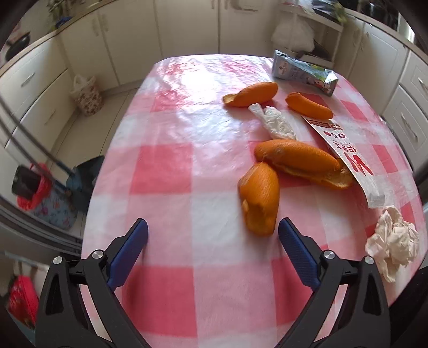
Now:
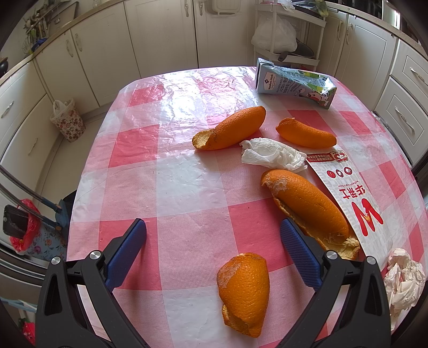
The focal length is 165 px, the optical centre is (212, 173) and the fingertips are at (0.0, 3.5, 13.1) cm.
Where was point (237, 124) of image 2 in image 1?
[257, 90]
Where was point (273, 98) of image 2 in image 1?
[285, 82]
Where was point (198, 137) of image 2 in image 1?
[226, 97]
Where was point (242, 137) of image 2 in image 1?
[259, 101]
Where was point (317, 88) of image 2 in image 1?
[322, 78]
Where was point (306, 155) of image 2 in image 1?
[307, 120]
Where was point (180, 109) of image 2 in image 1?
[210, 81]
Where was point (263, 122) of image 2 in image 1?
[275, 94]
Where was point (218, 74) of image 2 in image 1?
[241, 60]
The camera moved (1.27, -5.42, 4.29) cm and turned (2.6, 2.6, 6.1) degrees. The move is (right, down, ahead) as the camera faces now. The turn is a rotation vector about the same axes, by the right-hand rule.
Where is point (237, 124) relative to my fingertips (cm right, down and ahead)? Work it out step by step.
Match in image 1: (257, 90)
Lens distortion: too large to triangulate
Estimated depth ~ 14.5 cm
Right of the camera ~ 2.3 cm
Down from the camera ~ -4.5 cm
From the fingertips = (right, down, depth) - fingertips = (2.3, -4.5, 14.5) - (0.0, 3.5, 13.1) = (2.3, -8.0, 1.4) cm
Would the fingertips close on that exact spot? no
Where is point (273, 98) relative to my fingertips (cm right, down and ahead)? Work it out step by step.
Match in image 1: (285, 82)
Lens distortion: too large to triangulate
Estimated depth ~ 20.9 cm
Right of the camera ~ 8.7 cm
Down from the camera ~ -10.8 cm
From the fingertips = (right, down, depth) - fingertips = (8.7, -10.8, 20.9) - (0.0, 3.5, 13.1) = (8.7, -14.3, 7.8) cm
Would the fingertips close on that exact spot? no
